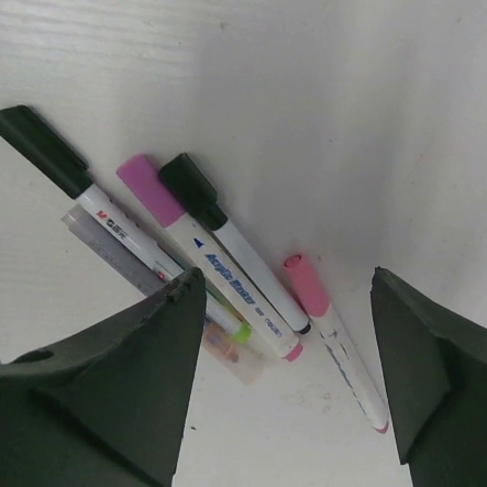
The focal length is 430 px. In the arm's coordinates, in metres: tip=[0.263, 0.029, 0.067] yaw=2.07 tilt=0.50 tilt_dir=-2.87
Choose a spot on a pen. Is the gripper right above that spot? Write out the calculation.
Pen: pixel (197, 244)
Going straight down, the gripper lands at: (276, 222)
Error right in the image ≈ -0.035 m
Error up in the image ≈ -0.004 m
Image right, in the arm's axes = (cos(yaw), sin(yaw)) = (cos(2.07), sin(2.07)) = (-0.479, 0.878)
Image up, in the arm's axes = (-sin(yaw), cos(yaw)) = (-0.878, -0.479)
Move = error right · image right + error up · image up = -0.035 · (-0.479, 0.878) + (-0.004) · (-0.878, -0.479) = (0.020, -0.029) m
New position = tip + move = (0.263, 0.029) + (0.020, -0.029) = (0.283, 0.000) m
Distance to move = √(0.020² + (-0.029)²) = 0.035 m
Lined up (within 0.02 m)? 0.035 ≥ 0.02, so no
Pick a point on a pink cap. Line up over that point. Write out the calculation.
Pink cap: pixel (139, 173)
Going straight down, the gripper lands at: (276, 222)
Error right in the image ≈ -0.055 m
Error up in the image ≈ 0.028 m
Image right, in the arm's axes = (cos(yaw), sin(yaw)) = (cos(2.07), sin(2.07)) = (-0.479, 0.878)
Image up, in the arm's axes = (-sin(yaw), cos(yaw)) = (-0.878, -0.479)
Move = error right · image right + error up · image up = -0.055 · (-0.479, 0.878) + 0.028 · (-0.878, -0.479) = (0.002, -0.062) m
New position = tip + move = (0.263, 0.029) + (0.002, -0.062) = (0.265, -0.033) m
Distance to move = √(0.002² + (-0.062)²) = 0.062 m
Lined up to begin with (within 0.02 m)? 0.062 ≥ 0.02, so no
